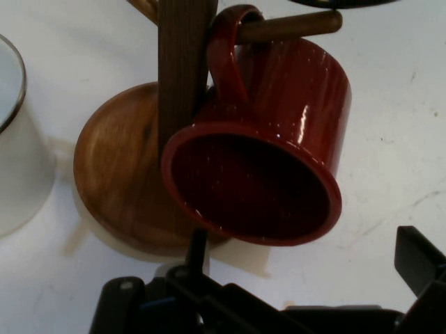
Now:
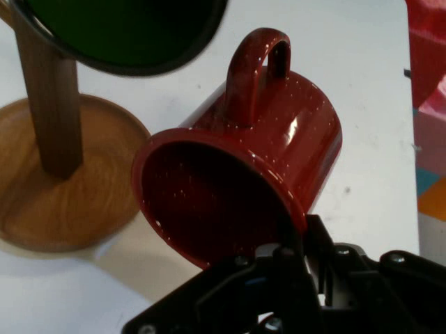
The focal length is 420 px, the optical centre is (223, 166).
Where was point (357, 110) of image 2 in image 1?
out of view
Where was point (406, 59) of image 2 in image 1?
out of view
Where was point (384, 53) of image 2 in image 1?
out of view
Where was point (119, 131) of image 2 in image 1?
hidden
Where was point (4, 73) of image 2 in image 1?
[86, 46]
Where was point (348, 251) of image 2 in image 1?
on the gripper
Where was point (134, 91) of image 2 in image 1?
hidden
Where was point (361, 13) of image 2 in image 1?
out of view
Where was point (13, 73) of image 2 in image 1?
[94, 46]
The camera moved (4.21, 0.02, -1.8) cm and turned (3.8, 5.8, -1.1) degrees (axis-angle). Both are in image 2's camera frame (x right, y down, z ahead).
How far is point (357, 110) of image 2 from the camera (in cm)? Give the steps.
In image 1: out of view, so can't triangulate
Depth by eye ≈ 46.8 cm
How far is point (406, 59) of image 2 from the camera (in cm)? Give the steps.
In image 1: out of view, so can't triangulate
Depth by eye ≈ 54.4 cm
